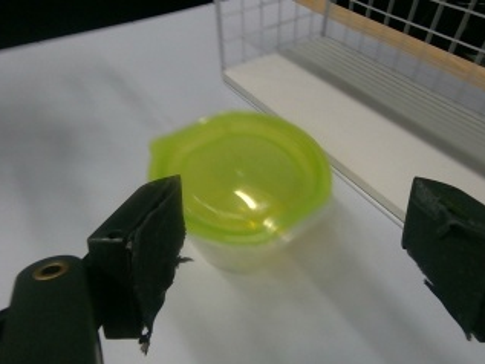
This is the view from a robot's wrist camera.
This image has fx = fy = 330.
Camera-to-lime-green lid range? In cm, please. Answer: 20.6 centimeters.
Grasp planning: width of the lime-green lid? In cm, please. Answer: 10.2 centimeters.
